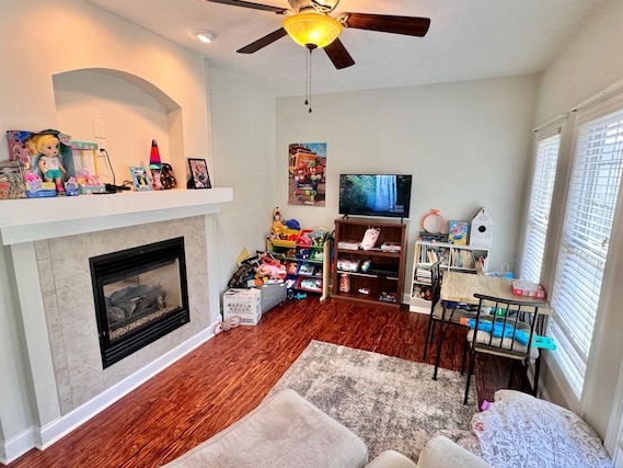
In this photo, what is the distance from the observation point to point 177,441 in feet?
6.36

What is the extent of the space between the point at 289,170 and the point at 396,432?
3.37m

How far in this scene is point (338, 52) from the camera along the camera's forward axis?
201 centimetres

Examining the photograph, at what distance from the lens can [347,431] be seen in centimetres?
147

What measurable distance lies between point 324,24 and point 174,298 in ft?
7.88

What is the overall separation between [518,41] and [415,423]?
2840 mm

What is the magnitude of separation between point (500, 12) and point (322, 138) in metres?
2.47

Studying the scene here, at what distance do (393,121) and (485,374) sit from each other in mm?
2842

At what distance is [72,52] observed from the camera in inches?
76.4

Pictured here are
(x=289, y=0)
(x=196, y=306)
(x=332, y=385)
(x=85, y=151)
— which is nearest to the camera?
(x=289, y=0)

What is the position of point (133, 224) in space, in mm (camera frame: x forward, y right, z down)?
(2321, -1276, -67)

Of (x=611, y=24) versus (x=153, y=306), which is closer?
(x=611, y=24)

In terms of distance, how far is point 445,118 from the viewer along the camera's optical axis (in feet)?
12.3

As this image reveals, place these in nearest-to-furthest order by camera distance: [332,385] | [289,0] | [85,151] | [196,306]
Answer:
[289,0]
[85,151]
[332,385]
[196,306]

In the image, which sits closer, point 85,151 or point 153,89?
point 85,151

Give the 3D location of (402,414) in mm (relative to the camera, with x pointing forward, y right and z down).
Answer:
(2175, 612, 1222)

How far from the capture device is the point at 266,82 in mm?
3785

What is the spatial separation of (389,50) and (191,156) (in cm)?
187

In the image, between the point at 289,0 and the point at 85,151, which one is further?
the point at 85,151

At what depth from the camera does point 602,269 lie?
5.40ft

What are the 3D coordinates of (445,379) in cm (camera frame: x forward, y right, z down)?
(257, 106, 116)

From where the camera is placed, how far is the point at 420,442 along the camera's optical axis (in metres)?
1.95

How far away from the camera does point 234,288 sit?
3.62m
